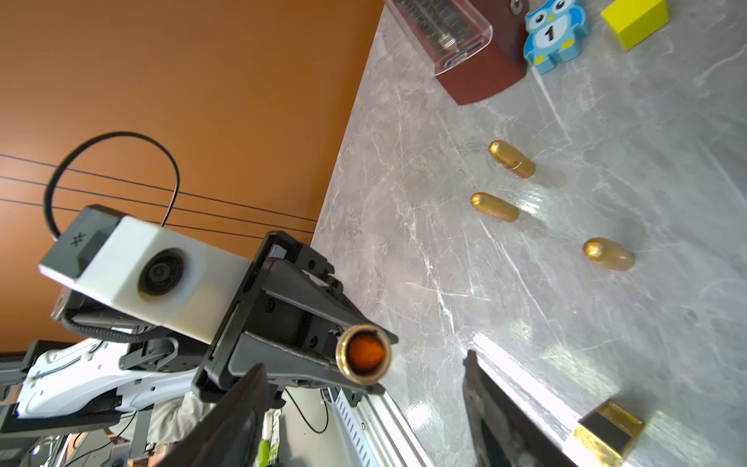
How far must you still advance to be level with the yellow cube?
(A) 32.2 centimeters
(B) 20.3 centimeters
=> B
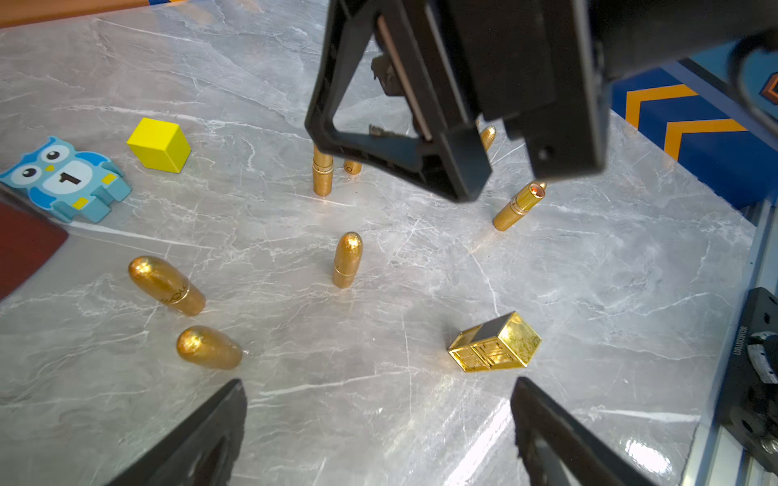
How far must you still advance to be level with the gold bullet-shaped lipstick at pixel (155, 276)?
(A) 6.2 centimeters
(B) 11.6 centimeters
(C) 21.7 centimeters
=> A
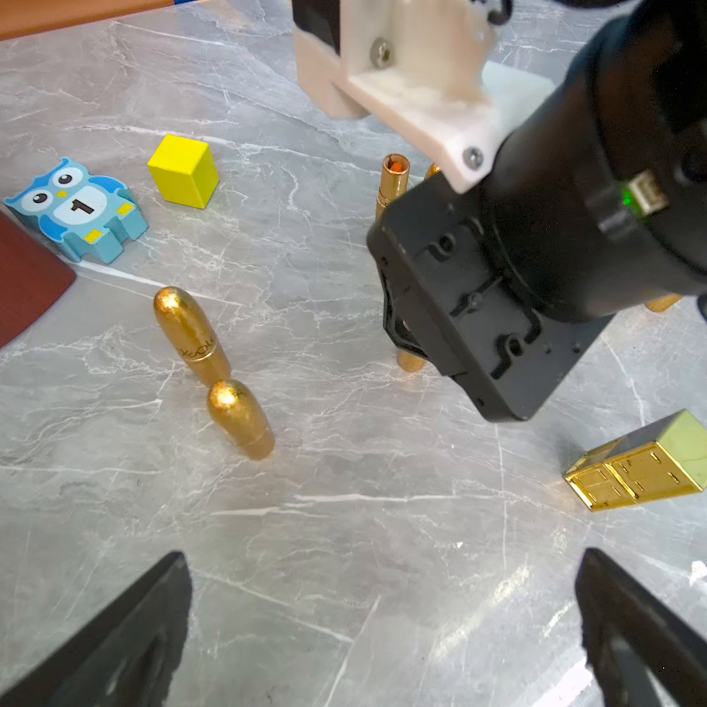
How far must you still advance to be level with the gold bullet-shaped lipstick at pixel (181, 317)?
(A) 9.3 centimeters
(B) 4.5 centimeters
=> A
